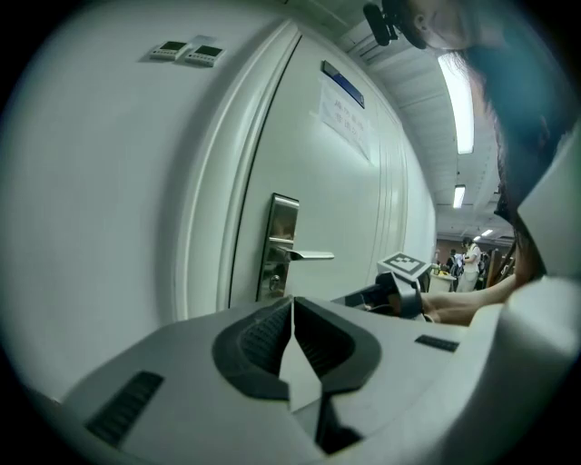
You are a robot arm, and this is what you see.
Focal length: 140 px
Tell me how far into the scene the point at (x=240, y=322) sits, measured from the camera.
6.5cm.

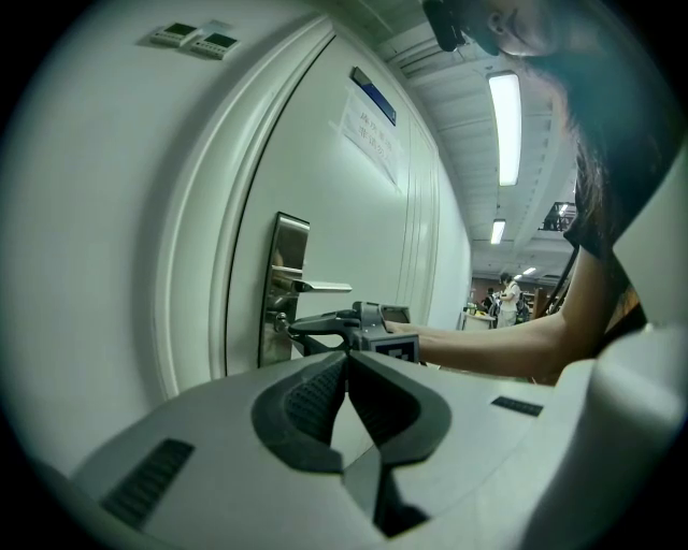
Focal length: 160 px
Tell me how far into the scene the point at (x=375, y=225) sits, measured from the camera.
54.8cm.

